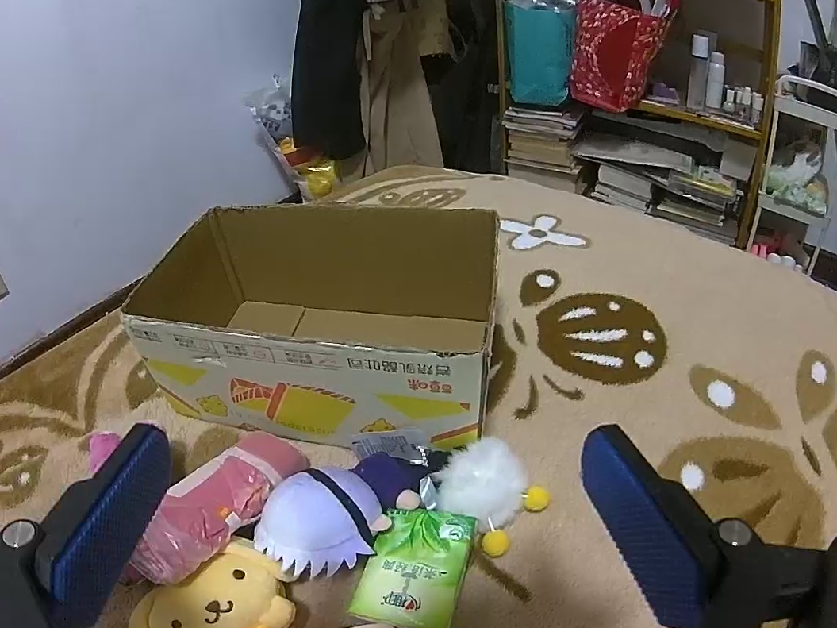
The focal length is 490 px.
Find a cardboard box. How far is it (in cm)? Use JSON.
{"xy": [327, 324], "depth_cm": 43.2}
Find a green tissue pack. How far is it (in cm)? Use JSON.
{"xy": [415, 572], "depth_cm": 22.6}
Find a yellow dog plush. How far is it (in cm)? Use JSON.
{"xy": [212, 622], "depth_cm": 20.0}
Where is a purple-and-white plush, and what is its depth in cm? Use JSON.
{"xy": [309, 529], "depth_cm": 23.4}
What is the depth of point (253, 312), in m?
0.454
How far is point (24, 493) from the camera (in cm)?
29.4
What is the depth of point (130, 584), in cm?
24.3
